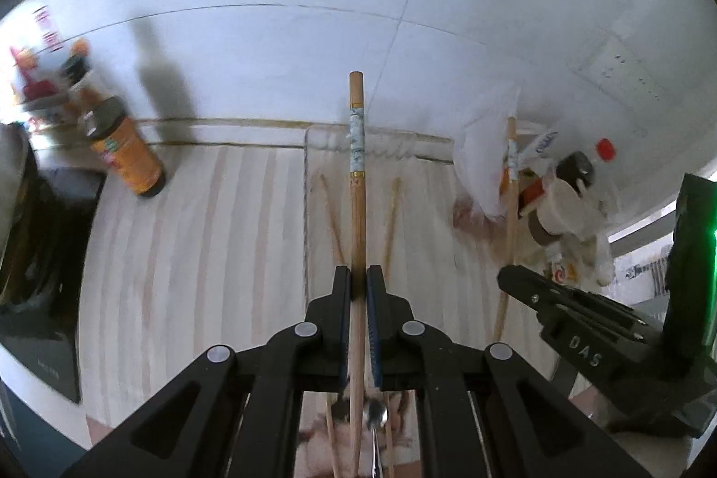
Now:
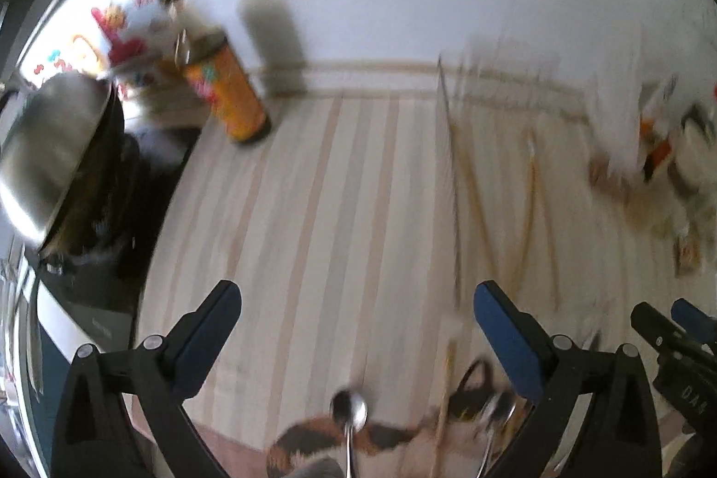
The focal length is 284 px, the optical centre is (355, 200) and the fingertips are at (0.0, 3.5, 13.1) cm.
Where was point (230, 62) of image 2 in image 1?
[128, 130]
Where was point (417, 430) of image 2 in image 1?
[312, 432]
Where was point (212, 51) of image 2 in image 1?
[111, 128]
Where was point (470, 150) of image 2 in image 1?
[337, 196]
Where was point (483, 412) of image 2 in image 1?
[362, 416]
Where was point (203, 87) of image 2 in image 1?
[106, 155]
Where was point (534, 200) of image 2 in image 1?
[393, 240]
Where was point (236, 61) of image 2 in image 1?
[132, 126]
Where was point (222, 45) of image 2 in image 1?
[120, 118]
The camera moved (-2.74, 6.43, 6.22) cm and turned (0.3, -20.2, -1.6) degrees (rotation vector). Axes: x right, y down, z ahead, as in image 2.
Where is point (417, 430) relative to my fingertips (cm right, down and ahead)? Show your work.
In image 1: (312, 432)
Lens distortion: too large to triangulate
Depth ≈ 20.0 cm
Right of the camera ≈ 5.9 cm
Down from the camera ≈ 22.1 cm
From the fingertips = (right, down, depth) - fingertips = (5.9, 22.1, 20.0) - (0.0, 3.5, 13.1) = (5.9, 18.6, 6.9) cm
If I closed now, would that point be between the fingertips? no
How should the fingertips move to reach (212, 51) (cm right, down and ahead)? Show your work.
In image 1: (111, 128)
Lens distortion: too large to triangulate
Depth ≈ 23.4 cm
Right of the camera ≈ -14.8 cm
Down from the camera ≈ -15.2 cm
From the fingertips = (right, down, depth) - fingertips = (-14.8, -15.2, 23.4) - (0.0, 3.5, 13.1) = (-14.8, -18.7, 10.3) cm
If I closed now, would that point be between the fingertips? no
